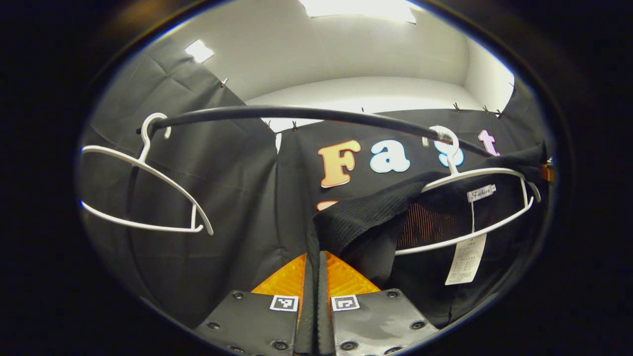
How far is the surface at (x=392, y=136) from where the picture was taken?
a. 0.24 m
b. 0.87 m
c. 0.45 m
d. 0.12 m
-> b
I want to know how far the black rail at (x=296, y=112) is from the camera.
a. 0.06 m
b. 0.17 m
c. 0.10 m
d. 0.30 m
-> b
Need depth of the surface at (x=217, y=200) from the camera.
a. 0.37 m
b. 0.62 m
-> b
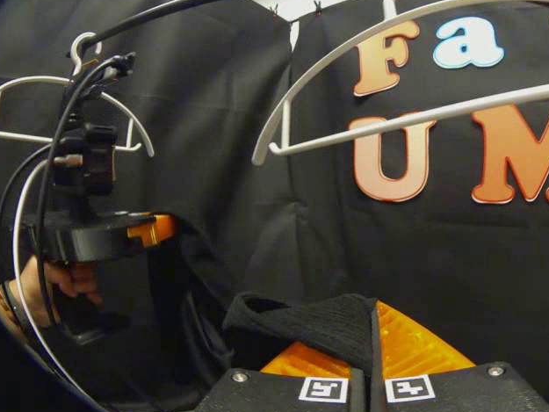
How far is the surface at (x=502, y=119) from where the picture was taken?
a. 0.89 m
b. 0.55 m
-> b
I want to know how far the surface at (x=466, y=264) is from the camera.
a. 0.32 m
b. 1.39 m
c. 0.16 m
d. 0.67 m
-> d
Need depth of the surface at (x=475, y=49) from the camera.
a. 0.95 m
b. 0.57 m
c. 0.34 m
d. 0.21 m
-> b
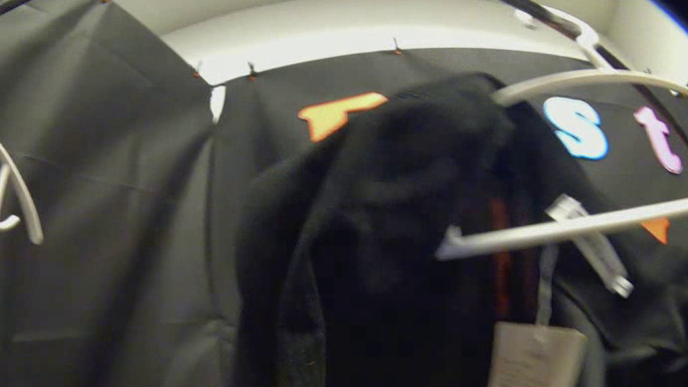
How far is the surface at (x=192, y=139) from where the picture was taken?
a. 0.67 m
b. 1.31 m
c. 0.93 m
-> c
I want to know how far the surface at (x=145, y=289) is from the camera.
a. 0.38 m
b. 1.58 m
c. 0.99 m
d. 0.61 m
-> d
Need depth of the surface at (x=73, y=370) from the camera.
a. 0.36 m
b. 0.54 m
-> a
